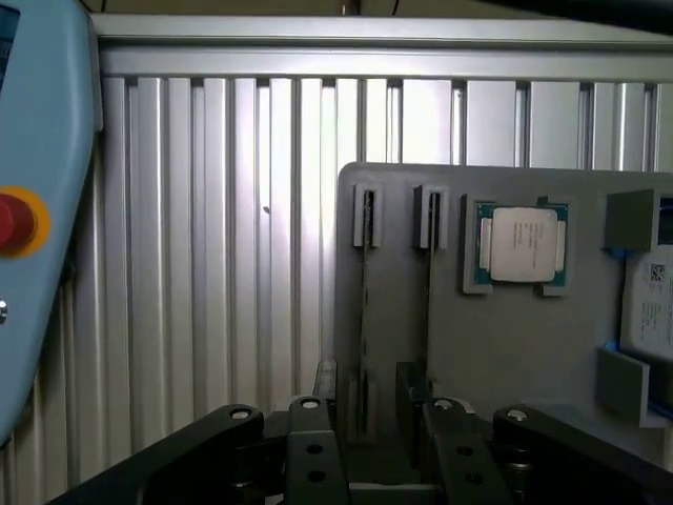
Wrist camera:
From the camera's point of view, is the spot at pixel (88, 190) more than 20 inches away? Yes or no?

no

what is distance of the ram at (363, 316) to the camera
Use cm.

24.5

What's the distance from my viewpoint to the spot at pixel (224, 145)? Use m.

0.252

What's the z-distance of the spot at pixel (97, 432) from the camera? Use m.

0.259

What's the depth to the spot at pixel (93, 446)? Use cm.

25.9

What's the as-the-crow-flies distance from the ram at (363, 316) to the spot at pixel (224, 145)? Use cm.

13.3

